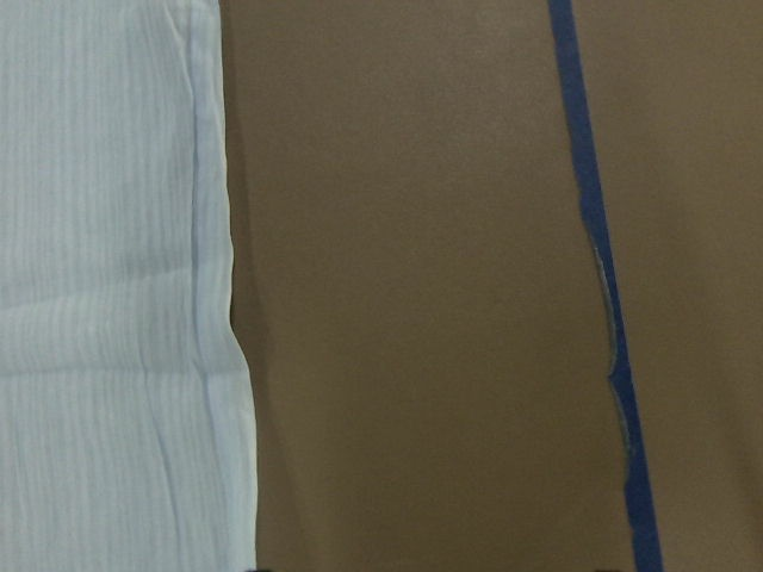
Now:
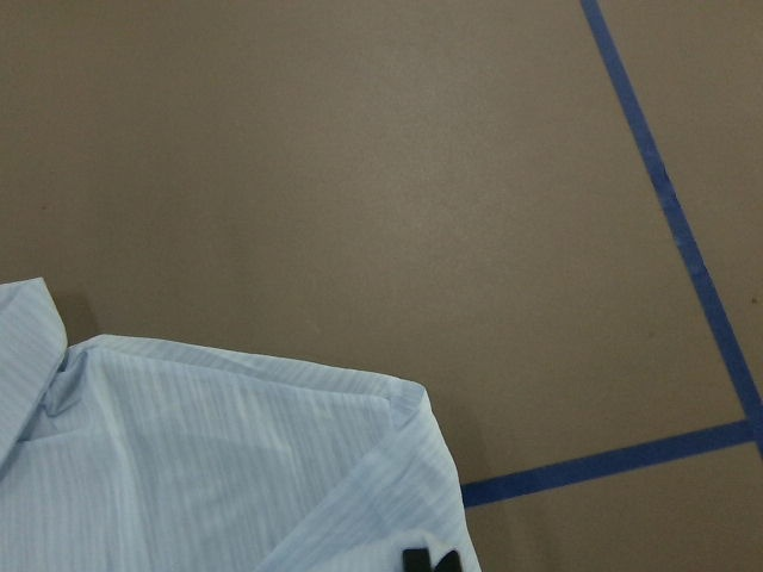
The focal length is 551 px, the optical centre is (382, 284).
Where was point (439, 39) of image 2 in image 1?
out of view
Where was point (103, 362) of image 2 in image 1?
out of view
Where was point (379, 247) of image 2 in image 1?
out of view
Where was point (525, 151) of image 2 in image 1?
out of view
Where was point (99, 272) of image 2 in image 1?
out of view
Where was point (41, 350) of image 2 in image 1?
out of view
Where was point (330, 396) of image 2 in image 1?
out of view
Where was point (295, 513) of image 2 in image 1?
out of view
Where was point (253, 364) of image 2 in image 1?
out of view
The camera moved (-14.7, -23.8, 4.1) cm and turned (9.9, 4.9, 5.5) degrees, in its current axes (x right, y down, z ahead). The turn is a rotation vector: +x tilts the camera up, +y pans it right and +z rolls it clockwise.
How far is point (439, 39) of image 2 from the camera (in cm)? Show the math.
Same point in image 1: out of view, so can't triangulate
Depth by eye ≈ 32.4 cm
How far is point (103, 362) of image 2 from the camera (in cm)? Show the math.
Same point in image 1: out of view, so can't triangulate
Depth by eye ≈ 26.5 cm
